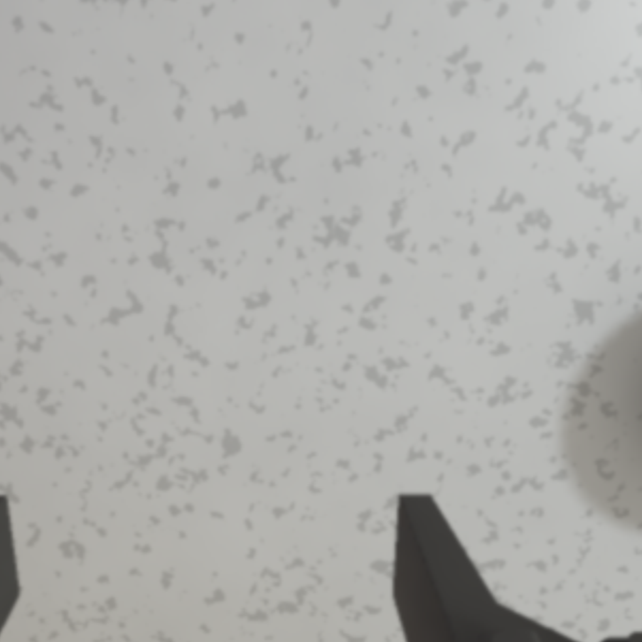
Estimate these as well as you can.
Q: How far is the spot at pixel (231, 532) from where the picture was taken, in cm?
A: Looks like 26.4 cm.
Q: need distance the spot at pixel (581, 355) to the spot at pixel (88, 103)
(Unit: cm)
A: Approximately 20.2 cm.
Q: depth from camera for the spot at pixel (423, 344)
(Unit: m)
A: Roughly 0.245 m from the viewpoint.
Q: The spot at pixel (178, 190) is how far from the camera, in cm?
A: The camera is 22.0 cm from the spot at pixel (178, 190).
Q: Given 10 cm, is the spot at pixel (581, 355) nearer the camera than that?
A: nope
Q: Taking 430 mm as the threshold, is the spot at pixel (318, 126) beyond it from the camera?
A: nope
